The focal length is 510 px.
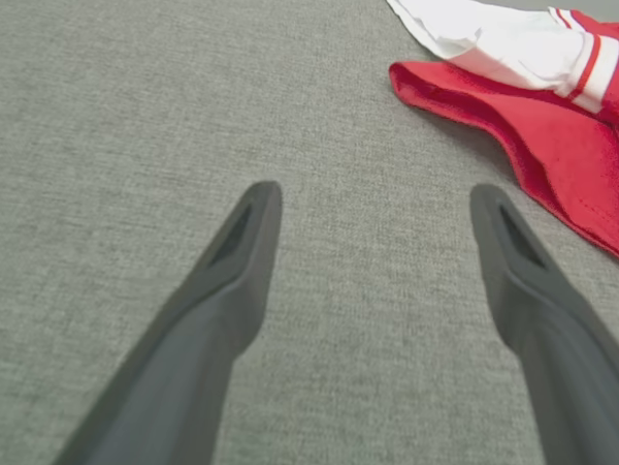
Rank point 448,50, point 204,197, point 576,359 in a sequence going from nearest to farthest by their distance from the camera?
1. point 576,359
2. point 204,197
3. point 448,50

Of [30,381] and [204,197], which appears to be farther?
[204,197]

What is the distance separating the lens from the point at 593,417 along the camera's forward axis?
60 millimetres

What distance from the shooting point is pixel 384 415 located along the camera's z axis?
134mm

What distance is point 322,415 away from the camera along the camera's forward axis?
133mm

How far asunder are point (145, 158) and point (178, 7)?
10.2 centimetres

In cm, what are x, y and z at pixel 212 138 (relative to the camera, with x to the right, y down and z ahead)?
(-3.4, -3.3, 18.4)

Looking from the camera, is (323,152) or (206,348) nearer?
(206,348)

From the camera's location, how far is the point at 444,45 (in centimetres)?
23.5

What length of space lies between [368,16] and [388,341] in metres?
0.19

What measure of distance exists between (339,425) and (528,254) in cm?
7.2

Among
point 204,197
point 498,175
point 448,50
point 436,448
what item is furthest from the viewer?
point 448,50

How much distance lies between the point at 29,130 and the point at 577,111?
0.21 meters

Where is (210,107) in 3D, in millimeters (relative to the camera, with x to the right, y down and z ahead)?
(-37, -47, 194)

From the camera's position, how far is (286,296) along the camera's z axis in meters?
0.15

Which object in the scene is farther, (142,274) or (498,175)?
(498,175)

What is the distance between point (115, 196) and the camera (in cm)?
16.4

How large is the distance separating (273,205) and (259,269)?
15 mm

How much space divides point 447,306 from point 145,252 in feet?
0.29

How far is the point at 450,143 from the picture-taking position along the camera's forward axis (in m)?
0.20

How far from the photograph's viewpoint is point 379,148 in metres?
0.19

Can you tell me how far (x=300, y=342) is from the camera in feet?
0.47

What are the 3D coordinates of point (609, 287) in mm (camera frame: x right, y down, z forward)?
(103, 20, 164)
